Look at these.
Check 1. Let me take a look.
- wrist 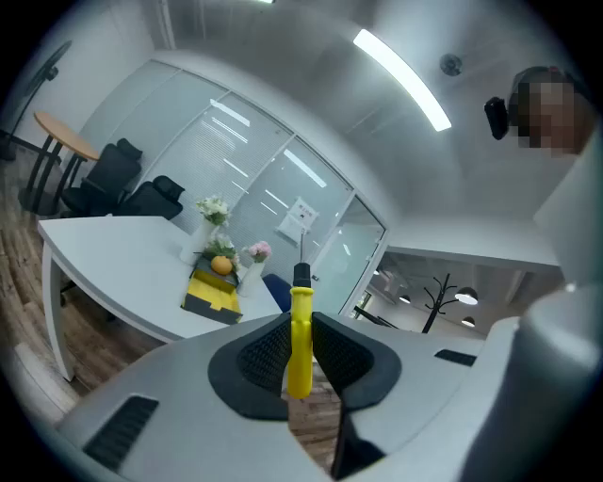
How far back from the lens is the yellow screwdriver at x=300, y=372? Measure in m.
About 0.09 metres
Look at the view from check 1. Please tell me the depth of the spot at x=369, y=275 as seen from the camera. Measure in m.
About 2.11 metres
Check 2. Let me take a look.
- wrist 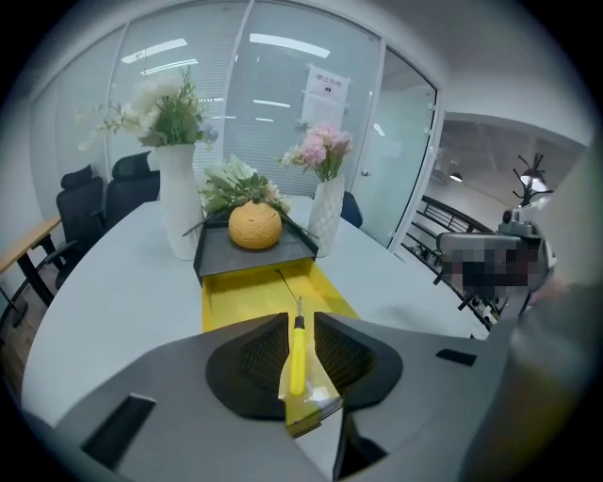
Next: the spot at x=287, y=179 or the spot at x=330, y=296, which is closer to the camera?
The spot at x=330, y=296
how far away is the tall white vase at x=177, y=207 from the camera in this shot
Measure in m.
About 0.22 metres
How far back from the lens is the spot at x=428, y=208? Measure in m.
About 1.50 metres
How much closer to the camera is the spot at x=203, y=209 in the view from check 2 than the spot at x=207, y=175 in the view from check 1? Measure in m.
1.02 metres
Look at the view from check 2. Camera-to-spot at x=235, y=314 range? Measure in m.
About 0.19 metres
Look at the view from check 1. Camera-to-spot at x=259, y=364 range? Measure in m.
About 0.06 metres
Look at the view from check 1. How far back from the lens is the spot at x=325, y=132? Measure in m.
About 1.74 metres
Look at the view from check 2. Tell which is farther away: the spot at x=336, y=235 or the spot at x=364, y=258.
The spot at x=336, y=235
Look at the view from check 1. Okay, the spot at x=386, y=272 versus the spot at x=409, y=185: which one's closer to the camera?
The spot at x=409, y=185
